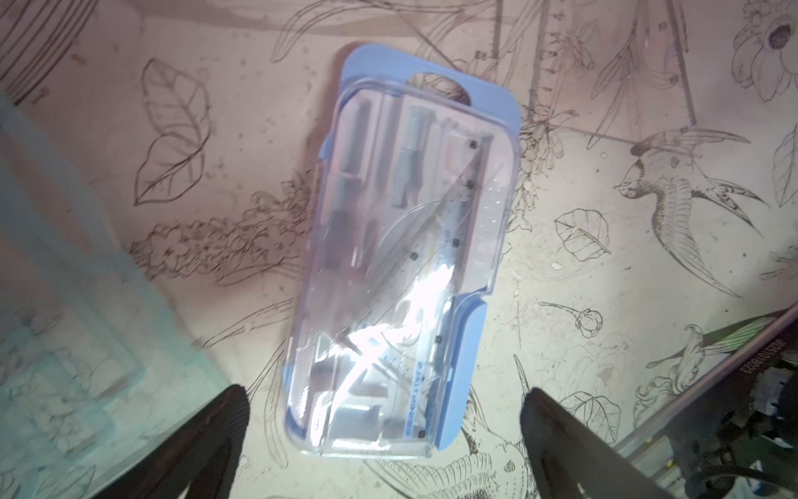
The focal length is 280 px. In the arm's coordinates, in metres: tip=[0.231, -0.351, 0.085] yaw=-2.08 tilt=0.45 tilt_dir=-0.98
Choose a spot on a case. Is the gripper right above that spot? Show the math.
Case: pixel (419, 154)
Where the gripper would land: (361, 333)
Offset right in the picture ≈ 0.031 m
Offset up in the picture ≈ 0.090 m
Picture right, in the arm's axes = (cos(yaw), sin(yaw)) = (cos(-2.08), sin(-2.08)) = (-0.487, -0.873)
Picture up, in the arm's axes = (-sin(yaw), cos(yaw)) = (0.873, -0.487)
Move = offset right * picture right + offset up * picture up = 0.031 * (-0.487, -0.873) + 0.090 * (0.873, -0.487) = (0.063, -0.071) m
Goal = tip + move = (0.231, -0.351) + (0.063, -0.071) = (0.294, -0.422) m
Length of the move = sqrt(0.063^2 + (-0.071)^2) = 0.095 m
Lined up (within 0.02 m)? 0.095 >= 0.02, so no
